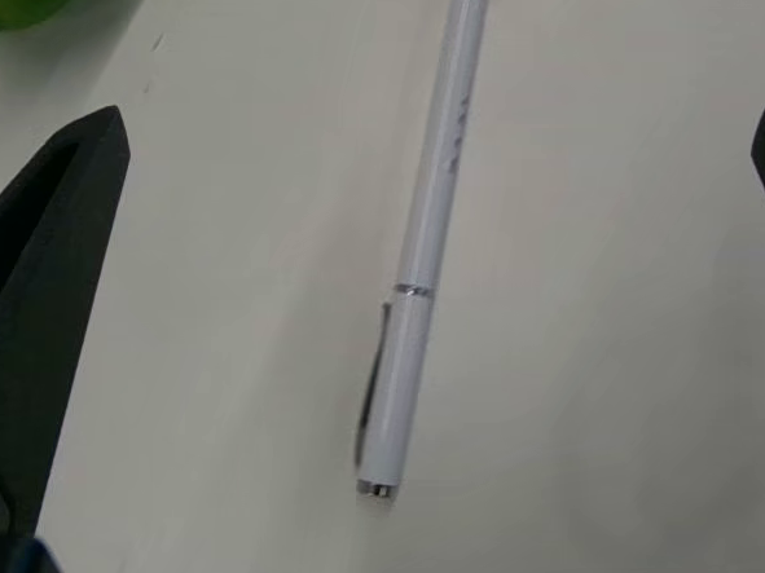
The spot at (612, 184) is 0.0 inches above the table.
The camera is 8.2 inches above the table.
